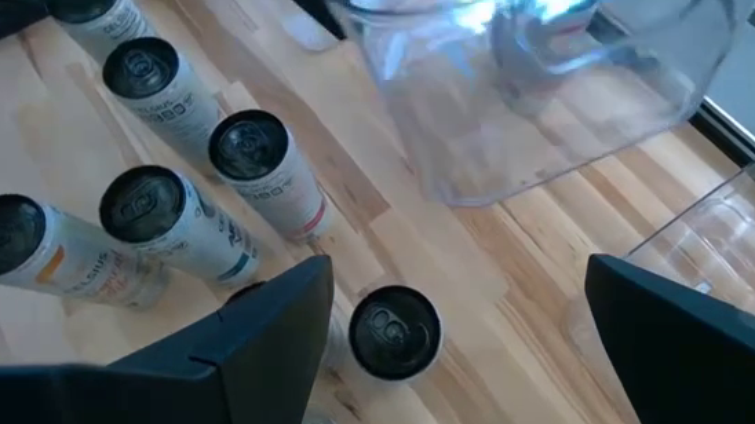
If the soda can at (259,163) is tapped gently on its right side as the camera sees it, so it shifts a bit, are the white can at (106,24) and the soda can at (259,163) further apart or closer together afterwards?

closer together

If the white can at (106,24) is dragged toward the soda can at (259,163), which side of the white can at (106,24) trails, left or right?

left

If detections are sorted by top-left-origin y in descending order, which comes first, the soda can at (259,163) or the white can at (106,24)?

the soda can

